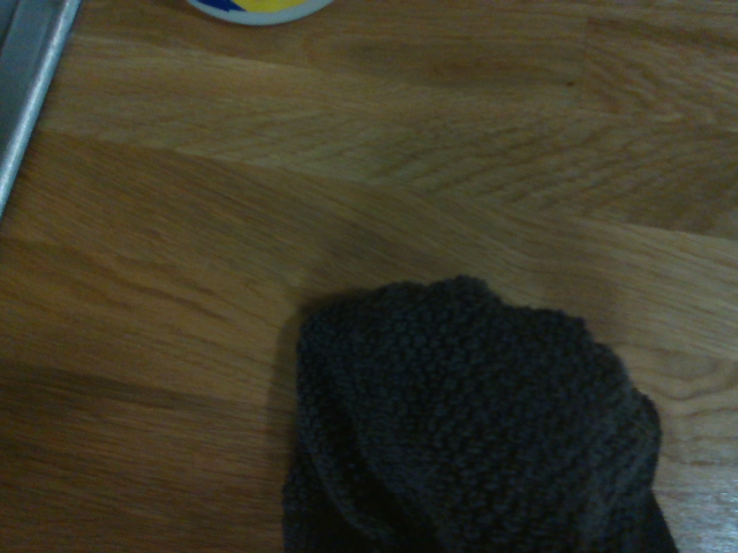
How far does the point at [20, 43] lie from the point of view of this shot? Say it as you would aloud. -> thirty centimetres
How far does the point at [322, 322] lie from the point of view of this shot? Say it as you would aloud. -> twenty-five centimetres
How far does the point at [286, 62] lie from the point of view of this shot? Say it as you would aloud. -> thirty centimetres
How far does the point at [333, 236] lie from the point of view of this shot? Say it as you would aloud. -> twenty-eight centimetres
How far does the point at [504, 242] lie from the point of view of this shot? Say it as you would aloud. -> twenty-eight centimetres
